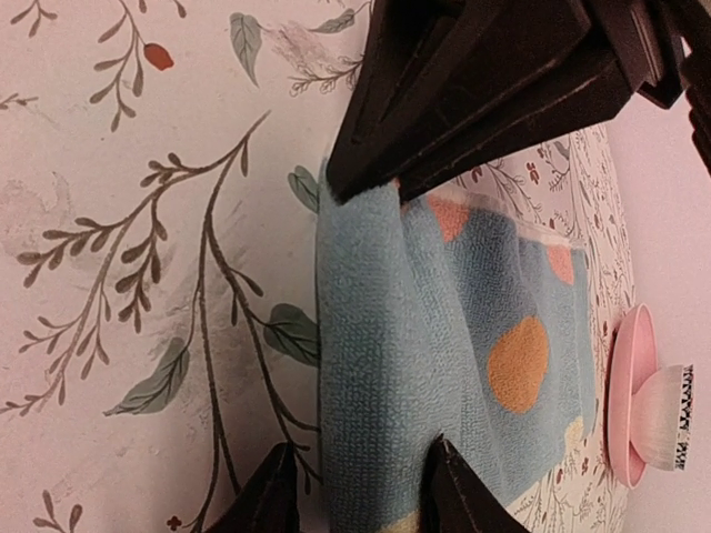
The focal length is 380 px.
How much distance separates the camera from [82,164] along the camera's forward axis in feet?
0.248

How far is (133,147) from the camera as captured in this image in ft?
0.278

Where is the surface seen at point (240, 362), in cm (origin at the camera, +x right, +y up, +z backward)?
(-3.1, -2.6, -9.5)

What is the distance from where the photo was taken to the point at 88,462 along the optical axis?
0.065 m

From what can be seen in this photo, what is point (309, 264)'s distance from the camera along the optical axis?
114mm

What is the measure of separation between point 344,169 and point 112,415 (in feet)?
0.285

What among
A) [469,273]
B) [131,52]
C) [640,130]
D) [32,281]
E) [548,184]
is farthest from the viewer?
[640,130]

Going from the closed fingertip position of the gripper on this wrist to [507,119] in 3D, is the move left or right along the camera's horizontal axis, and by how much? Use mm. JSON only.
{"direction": "right", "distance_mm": 34}

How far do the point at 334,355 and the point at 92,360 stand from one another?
0.194 feet

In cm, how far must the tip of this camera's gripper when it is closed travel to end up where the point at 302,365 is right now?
3.1

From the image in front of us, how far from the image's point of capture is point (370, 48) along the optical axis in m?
0.094

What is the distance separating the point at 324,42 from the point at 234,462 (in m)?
0.150

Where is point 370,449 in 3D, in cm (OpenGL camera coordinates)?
(0.3, -4.3, -8.0)

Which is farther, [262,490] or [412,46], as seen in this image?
[412,46]

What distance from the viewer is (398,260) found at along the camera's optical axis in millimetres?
93

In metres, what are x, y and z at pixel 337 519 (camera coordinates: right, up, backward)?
(-0.005, -0.063, -0.079)

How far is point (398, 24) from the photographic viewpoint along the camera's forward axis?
0.297 feet

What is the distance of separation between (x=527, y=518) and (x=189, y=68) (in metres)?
0.272

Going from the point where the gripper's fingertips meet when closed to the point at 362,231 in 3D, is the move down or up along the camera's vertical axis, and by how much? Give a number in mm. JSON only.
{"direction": "up", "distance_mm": 60}

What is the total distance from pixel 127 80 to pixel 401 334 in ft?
0.332

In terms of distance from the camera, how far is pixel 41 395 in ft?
0.203

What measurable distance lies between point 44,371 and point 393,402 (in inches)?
3.22

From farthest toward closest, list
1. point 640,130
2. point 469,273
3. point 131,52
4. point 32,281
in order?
1. point 640,130
2. point 469,273
3. point 131,52
4. point 32,281

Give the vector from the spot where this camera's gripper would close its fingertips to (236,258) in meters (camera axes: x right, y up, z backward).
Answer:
(-0.034, 0.054, -0.006)

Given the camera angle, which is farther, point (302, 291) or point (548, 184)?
point (548, 184)

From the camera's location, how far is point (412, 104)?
79mm
